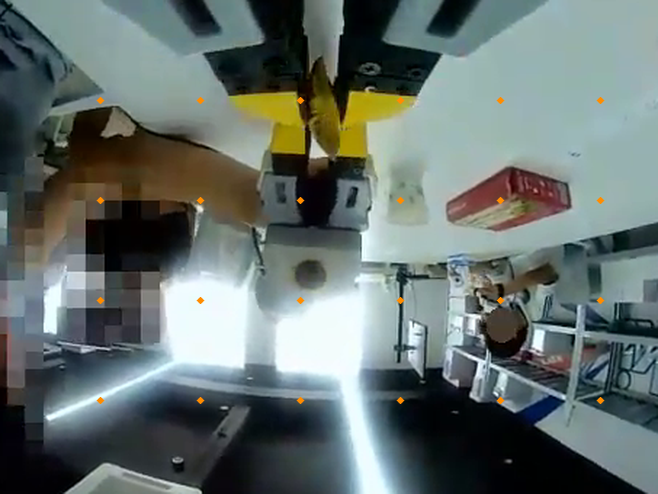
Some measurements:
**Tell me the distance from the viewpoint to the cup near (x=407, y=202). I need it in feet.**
About 1.6 ft

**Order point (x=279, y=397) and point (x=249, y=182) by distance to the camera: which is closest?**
Point (x=249, y=182)

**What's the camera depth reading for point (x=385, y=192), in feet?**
About 2.0 ft

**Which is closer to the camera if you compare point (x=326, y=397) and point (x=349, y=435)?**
Point (x=349, y=435)

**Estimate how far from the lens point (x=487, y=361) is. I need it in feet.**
About 10.1 ft

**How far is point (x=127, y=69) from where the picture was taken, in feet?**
About 0.7 ft

